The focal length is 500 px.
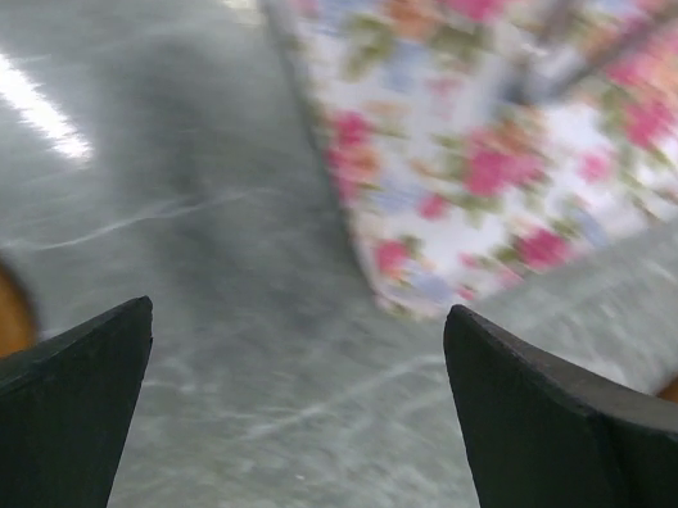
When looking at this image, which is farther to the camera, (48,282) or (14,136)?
(48,282)

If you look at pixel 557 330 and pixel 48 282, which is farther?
pixel 557 330

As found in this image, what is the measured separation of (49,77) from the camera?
177mm

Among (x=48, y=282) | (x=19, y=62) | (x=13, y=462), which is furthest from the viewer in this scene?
(x=48, y=282)

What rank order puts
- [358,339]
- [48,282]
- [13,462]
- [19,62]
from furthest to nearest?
[358,339] → [48,282] → [19,62] → [13,462]

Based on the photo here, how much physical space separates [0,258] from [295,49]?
0.477 ft

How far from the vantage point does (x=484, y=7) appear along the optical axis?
8.22 inches

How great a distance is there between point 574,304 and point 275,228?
0.186 m

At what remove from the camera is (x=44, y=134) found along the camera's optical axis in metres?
0.184

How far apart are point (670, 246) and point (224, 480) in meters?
0.292

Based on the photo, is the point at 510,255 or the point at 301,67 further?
the point at 510,255

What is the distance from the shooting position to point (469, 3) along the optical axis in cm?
20.6

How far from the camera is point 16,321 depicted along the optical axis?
0.198m

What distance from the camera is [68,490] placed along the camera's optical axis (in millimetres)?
99

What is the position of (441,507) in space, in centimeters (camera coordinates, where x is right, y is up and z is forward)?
(6.8, -17.0, 33.9)

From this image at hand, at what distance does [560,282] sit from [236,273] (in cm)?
18.2

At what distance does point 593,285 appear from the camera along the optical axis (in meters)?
0.297

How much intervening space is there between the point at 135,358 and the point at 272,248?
0.103 m

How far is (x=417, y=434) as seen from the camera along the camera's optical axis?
11.98 inches

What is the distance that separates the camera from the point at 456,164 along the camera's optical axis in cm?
23.5

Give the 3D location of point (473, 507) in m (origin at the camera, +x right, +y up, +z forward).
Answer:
(0.092, -0.175, 0.349)

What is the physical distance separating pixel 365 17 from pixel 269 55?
0.133 feet

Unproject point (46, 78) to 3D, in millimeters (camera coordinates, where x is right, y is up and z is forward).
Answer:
(-107, 64, 177)
